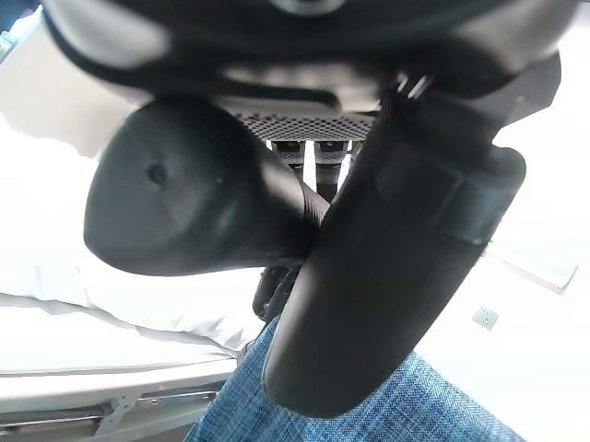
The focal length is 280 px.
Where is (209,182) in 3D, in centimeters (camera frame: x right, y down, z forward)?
(-1.7, -0.9, 4.9)

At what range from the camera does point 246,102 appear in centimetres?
6.0

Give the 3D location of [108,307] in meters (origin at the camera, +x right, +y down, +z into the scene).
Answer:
(-0.250, 0.095, 0.349)

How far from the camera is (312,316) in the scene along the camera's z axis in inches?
3.11

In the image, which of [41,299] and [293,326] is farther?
[41,299]

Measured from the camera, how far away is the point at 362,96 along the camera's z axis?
61mm

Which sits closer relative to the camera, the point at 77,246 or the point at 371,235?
the point at 371,235

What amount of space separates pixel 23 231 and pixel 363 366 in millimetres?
358

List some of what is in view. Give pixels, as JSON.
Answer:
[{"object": "black push handle", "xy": [194, 194]}]

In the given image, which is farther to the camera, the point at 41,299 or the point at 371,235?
the point at 41,299

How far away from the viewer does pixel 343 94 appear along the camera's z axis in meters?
0.060

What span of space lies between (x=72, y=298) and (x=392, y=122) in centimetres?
39.8

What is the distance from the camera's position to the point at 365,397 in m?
0.085

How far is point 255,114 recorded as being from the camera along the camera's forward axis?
66 mm

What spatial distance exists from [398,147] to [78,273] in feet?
1.283

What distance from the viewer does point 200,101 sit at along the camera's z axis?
0.181 ft

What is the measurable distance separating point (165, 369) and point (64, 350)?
0.128m

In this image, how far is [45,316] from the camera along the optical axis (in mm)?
283
